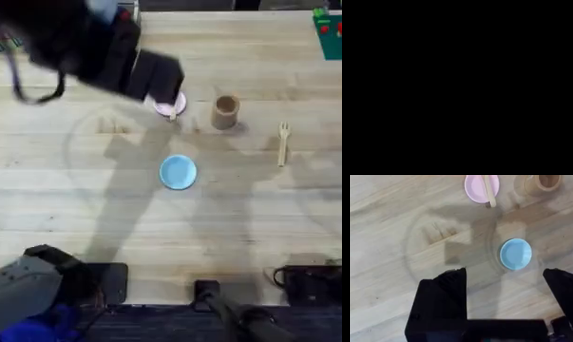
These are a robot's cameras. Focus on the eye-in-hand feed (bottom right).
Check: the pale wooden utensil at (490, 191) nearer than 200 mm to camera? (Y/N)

N

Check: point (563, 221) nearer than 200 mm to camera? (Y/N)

N

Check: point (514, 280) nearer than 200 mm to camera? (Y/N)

N

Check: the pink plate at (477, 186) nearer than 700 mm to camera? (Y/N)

Y

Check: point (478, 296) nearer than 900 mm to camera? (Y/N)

Y

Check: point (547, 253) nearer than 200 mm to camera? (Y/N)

N

